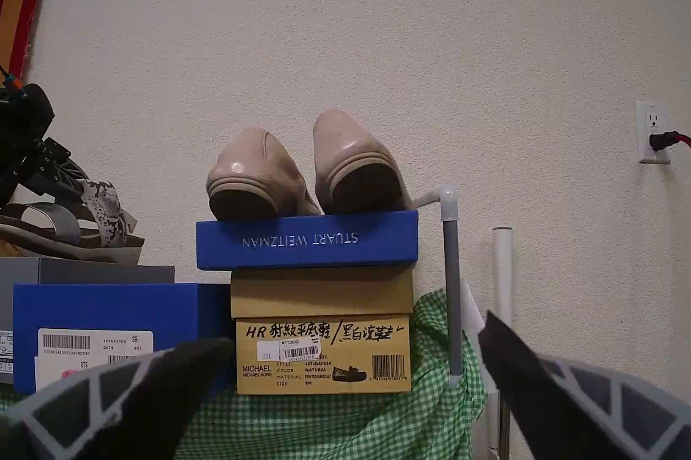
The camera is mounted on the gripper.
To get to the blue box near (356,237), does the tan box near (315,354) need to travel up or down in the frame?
up
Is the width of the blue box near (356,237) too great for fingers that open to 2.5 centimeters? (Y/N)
Y
